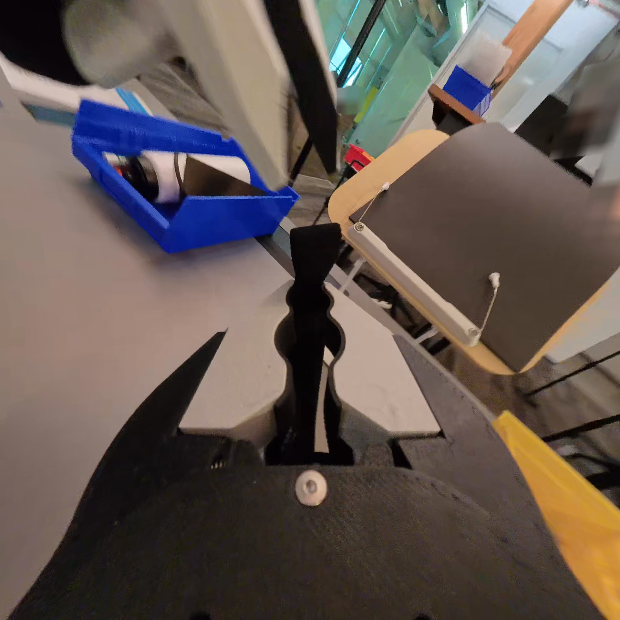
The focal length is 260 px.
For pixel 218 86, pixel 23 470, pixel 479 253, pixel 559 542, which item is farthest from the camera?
pixel 559 542

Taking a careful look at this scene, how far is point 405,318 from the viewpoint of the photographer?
2320 millimetres

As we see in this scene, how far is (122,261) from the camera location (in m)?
0.34

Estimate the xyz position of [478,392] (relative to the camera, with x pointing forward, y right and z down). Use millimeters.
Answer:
(2128, 1377, 678)

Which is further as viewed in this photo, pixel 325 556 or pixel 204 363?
pixel 204 363

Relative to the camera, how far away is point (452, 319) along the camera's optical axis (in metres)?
0.31

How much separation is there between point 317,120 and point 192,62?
0.213 ft

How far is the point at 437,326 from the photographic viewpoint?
1.081 ft

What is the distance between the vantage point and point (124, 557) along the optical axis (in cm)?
4.1

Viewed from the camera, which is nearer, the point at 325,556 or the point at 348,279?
the point at 325,556

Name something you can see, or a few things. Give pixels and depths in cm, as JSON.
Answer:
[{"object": "strap", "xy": [315, 250], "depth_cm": 11.1}, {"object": "blue bin", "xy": [208, 218], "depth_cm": 38.0}]

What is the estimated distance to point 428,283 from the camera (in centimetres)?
33.3

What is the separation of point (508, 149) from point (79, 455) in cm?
66.0

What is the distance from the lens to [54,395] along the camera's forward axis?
0.701ft

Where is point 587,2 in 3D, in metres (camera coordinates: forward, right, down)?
(2.383, 2.543, -2.815)

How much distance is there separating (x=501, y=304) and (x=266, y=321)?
0.34 meters

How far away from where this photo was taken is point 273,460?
0.813ft
